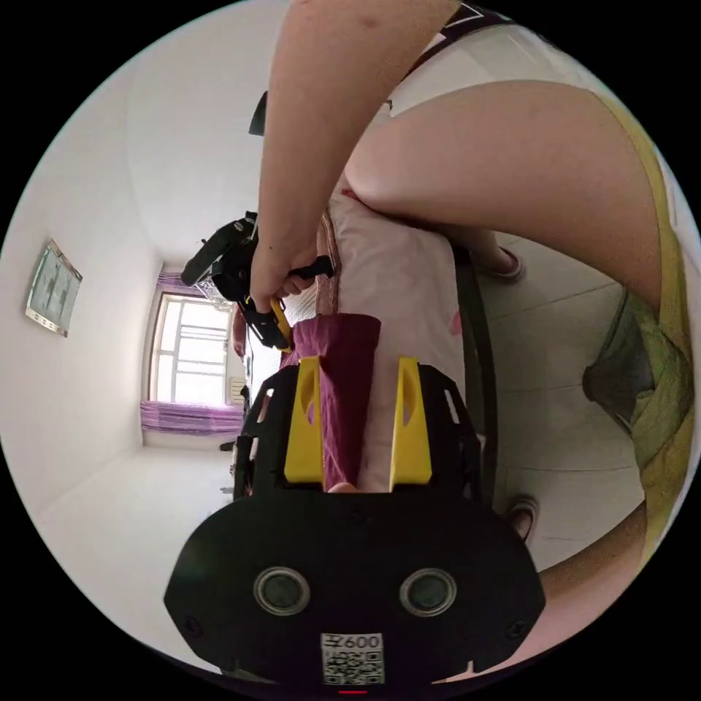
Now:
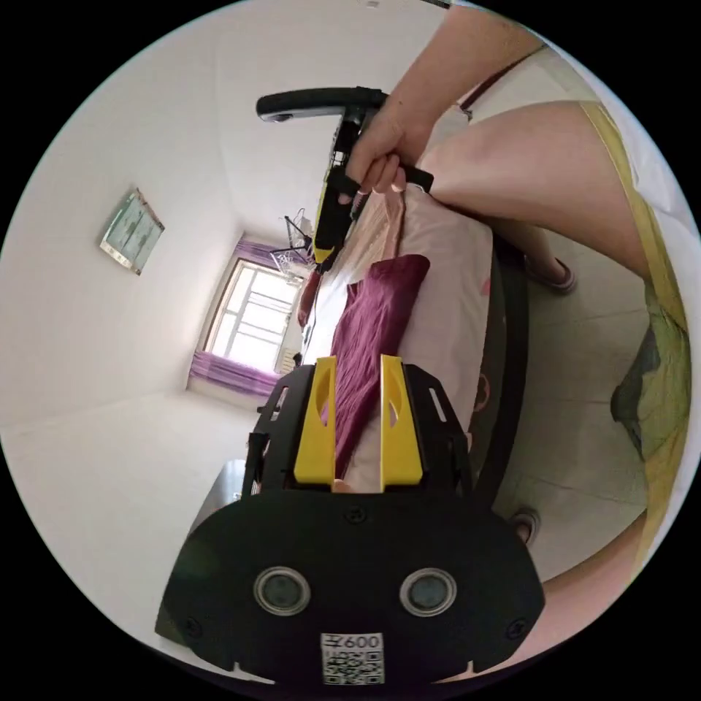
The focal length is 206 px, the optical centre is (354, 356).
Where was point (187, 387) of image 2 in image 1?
[143, 443]
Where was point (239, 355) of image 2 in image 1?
[185, 396]
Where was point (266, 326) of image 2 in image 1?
[206, 359]
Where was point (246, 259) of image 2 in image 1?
[170, 292]
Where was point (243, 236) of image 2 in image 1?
[163, 267]
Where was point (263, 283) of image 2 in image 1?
[192, 314]
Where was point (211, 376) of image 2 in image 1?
[163, 425]
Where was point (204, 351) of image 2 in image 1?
[150, 401]
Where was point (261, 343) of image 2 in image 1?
[204, 378]
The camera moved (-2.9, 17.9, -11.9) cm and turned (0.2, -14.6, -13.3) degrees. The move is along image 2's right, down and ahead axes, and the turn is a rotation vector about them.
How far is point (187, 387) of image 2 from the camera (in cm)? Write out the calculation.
Match in image 1: (143, 443)
Lens distortion: too large to triangulate
Depth by eye: about 440.0 cm
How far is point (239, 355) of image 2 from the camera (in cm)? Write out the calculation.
Match in image 1: (185, 396)
Lens distortion: too large to triangulate
Depth by eye: about 511.5 cm
